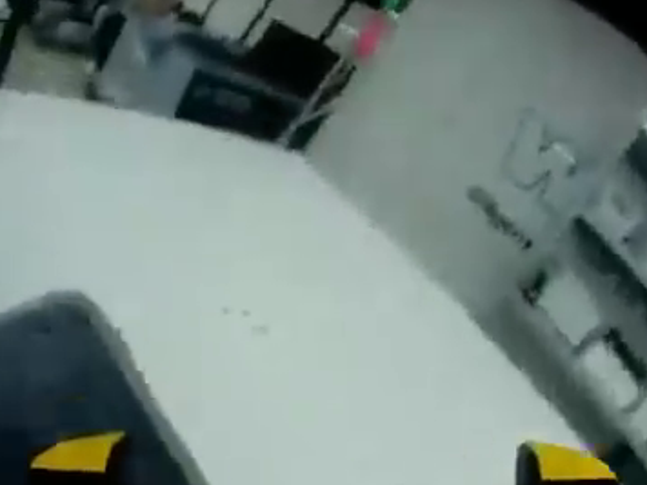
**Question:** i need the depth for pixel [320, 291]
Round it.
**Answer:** 51 centimetres

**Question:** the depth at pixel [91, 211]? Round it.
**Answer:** 35 centimetres

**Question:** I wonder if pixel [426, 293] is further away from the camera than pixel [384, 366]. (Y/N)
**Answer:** Y

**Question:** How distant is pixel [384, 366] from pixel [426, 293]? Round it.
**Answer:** 35 centimetres

